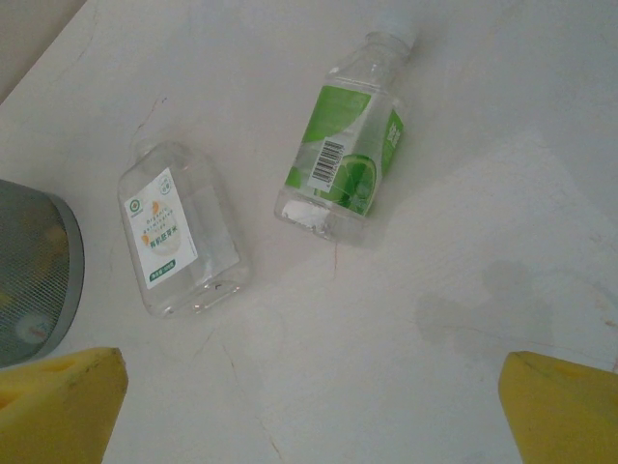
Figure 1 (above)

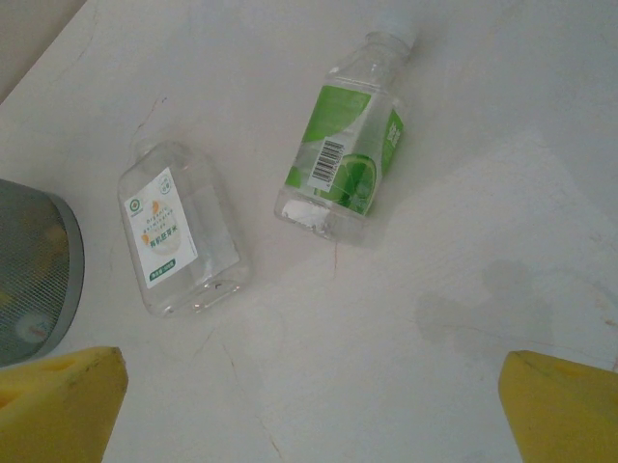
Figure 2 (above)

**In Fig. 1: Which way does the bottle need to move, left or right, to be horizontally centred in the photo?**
Right

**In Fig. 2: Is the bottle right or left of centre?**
Left

